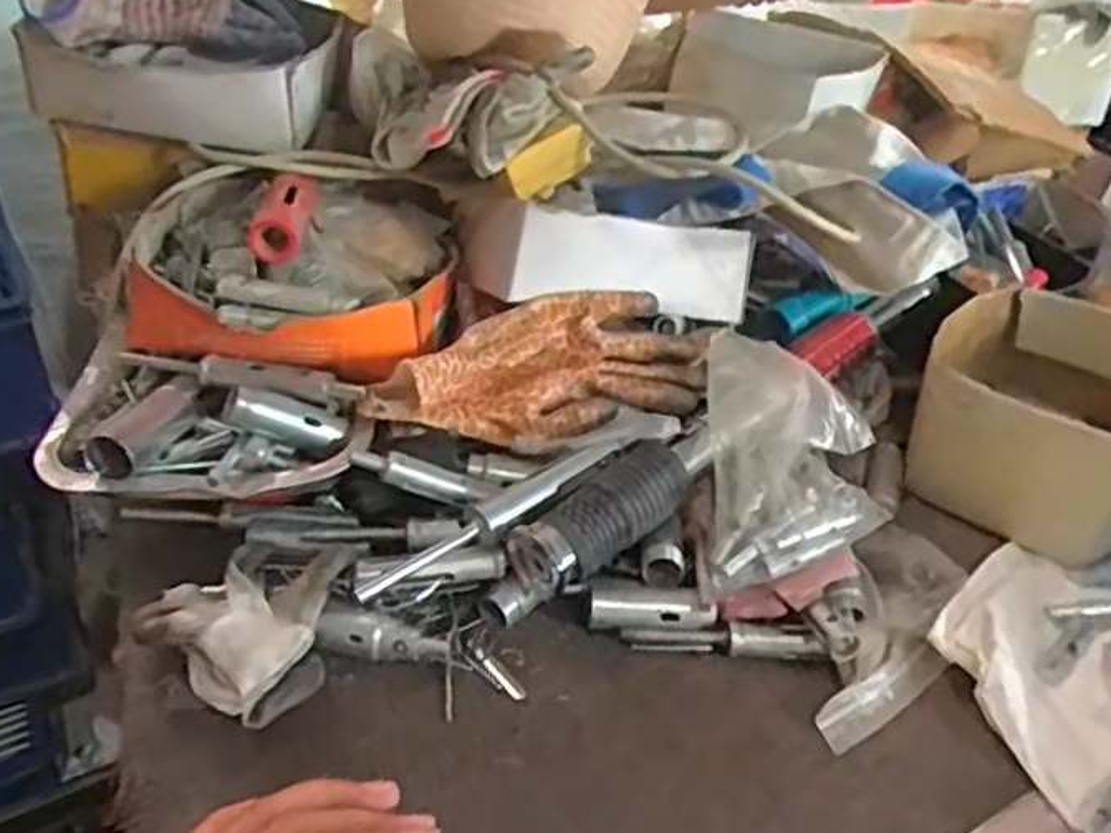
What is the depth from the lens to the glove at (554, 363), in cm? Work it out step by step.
Edge pixels: (366, 416), (691, 336)
Actual span across the line of sight: about 20.1 cm
Span in the image = sqrt((691 - 366)^2 + (416 - 336)^2) = 335 px
Focal length: about 930 px
Distance = focal length * actual span / span in the image = 930 * 20.1 / 335 = 55.8 cm
